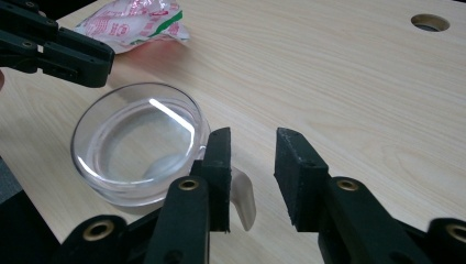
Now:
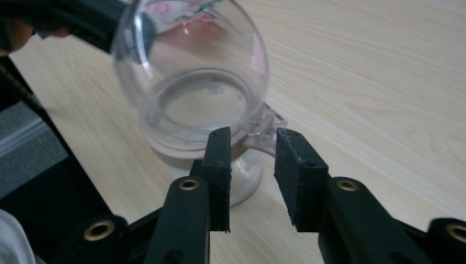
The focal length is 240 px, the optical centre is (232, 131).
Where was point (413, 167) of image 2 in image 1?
[369, 183]
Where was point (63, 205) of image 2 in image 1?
[16, 245]
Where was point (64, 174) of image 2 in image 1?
[18, 209]
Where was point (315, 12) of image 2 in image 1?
[275, 28]
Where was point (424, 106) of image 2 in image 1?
[377, 120]
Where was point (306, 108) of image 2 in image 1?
[267, 127]
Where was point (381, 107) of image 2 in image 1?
[339, 123]
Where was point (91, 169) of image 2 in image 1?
[44, 207]
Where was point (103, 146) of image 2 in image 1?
[58, 180]
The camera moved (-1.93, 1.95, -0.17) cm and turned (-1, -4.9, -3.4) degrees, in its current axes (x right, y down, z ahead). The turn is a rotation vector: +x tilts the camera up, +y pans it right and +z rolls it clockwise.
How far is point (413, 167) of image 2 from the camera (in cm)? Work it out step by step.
Match in image 1: (369, 183)
Lens distortion: small
With the camera's turn undone = (369, 183) rotated by (1, 4.9, 3.4) degrees = (394, 190)
Disparity in y = 190 - 167 = 23 px
Pixels from centre = 190 - 131 = 59 px
Depth = (focal length × move down - pixels from centre × move ahead) / disparity = (240 × 1.95 - 59 × (-0.17)) / 23 = (468 - (-10.03)) / 23 = 478.03 / 23 = 20.8 cm
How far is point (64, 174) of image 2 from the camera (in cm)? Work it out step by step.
Match in image 1: (18, 209)
Lens distortion: small
With the camera's turn undone = (18, 209) rotated by (1, 4.9, 3.4) degrees = (50, 188)
Disparity in x = 50 - 64 = -14 px
Pixels from centre = 50 - 232 = -182 px
Depth = (focal length × move right - pixels from centre × move ahead) / disparity = (240 × (-1.93) - (-182) × (-0.17)) / (-14) = (-463.2 - 30.94) / (-14) = -494.14 / (-14) = 35.3 cm
